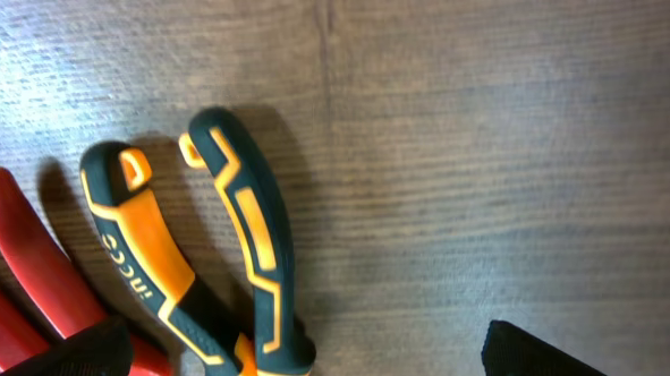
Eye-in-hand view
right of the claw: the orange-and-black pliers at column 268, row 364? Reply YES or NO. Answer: NO.
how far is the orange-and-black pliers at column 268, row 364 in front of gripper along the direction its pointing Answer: Approximately 20 millimetres.
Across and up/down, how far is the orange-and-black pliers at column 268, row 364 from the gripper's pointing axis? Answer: 14 millimetres left and 32 millimetres down.
